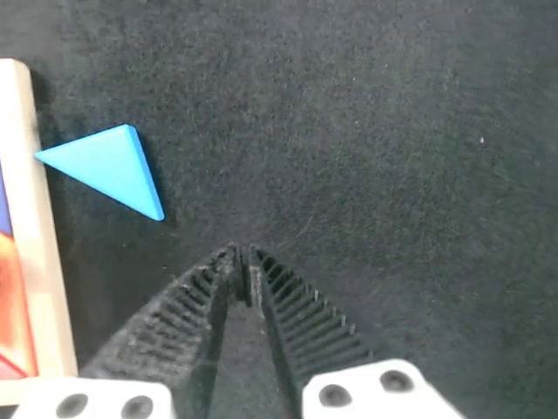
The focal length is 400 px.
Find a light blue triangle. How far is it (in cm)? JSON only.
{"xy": [109, 166], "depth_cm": 13.6}
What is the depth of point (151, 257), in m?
0.15
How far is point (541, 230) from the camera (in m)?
0.14
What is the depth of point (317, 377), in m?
0.08
